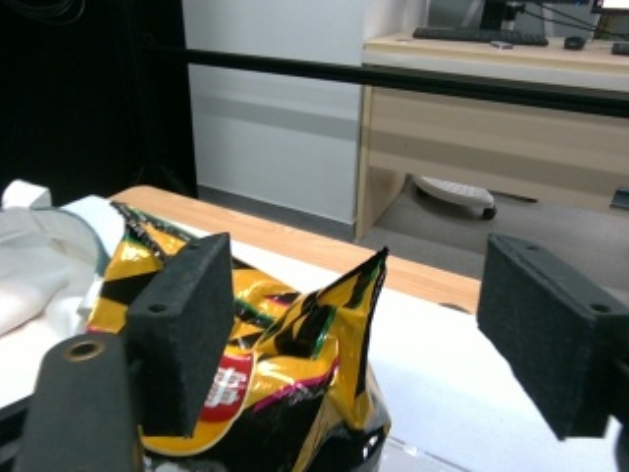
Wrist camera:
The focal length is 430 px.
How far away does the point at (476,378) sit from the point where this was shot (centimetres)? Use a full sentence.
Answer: Along the camera's viewing axis, the point at (476,378) is 35.6 cm out.
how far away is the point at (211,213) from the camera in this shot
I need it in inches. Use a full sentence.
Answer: Relative to the camera, the point at (211,213) sits at a depth of 25.0 in.
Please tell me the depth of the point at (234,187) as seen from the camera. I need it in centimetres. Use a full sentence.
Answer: The distance between the lens and the point at (234,187) is 187.5 cm.
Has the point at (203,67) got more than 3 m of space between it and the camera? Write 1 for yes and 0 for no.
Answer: 0
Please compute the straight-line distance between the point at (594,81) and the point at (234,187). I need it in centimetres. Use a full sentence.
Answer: The actual distance between the point at (594,81) and the point at (234,187) is close to 134.5 cm.
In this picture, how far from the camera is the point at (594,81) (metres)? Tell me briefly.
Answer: The point at (594,81) sits 1.080 m from the camera.
